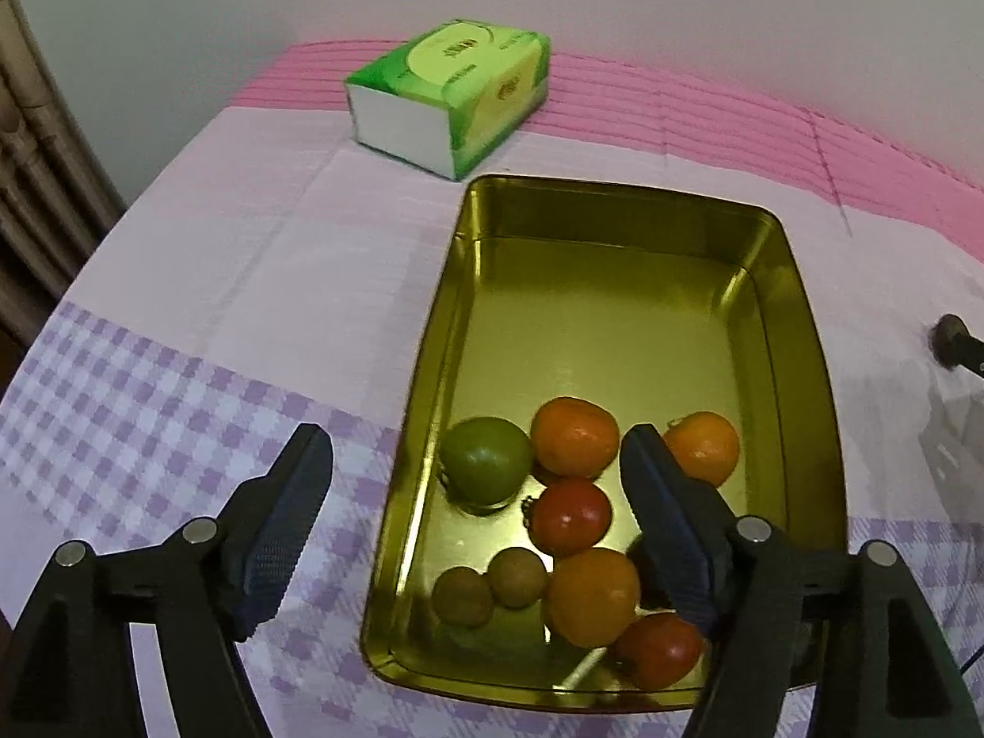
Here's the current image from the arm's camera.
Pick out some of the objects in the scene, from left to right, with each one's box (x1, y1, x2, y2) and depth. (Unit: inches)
green tissue pack: [345, 20, 551, 180]; 11.2 in
gold metal tray: [361, 176, 846, 713]; 10.1 in
small brown round fruit: [431, 566, 494, 628]; 6.3 in
green fruit: [439, 417, 534, 507]; 7.2 in
small brown round fruit: [487, 547, 548, 610]; 6.4 in
red tomato: [528, 477, 612, 558]; 6.8 in
orange fruit: [530, 396, 620, 480]; 7.3 in
orange fruit: [543, 548, 640, 649]; 5.8 in
red tomato: [611, 613, 705, 692]; 5.3 in
orange fruit: [663, 411, 740, 488]; 6.8 in

